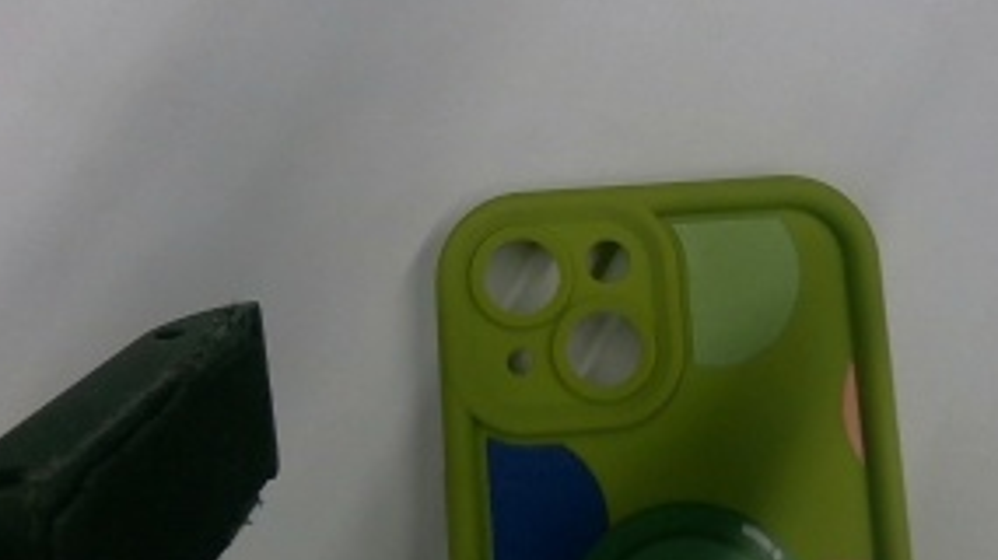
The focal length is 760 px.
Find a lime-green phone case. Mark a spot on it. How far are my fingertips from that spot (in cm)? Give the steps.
Where the fingertips would meet: at (639, 331), depth ≈ 11.4 cm
Lime-green phone case: at (674, 481), depth ≈ 12.6 cm
Forward = object depth − fingertip depth = 12.6 − 11.4 = 1.2 cm
Right of the fingertips ≈ 0.7 cm
Down from the fingertips ≈ 2.6 cm
Total distance = √(forward² + right² + down²) = √(1.2² + 0.7² + 2.6²) = 2.9 cm
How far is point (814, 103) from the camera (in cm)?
14.4
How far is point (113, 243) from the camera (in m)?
0.14
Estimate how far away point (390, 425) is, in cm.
13.7
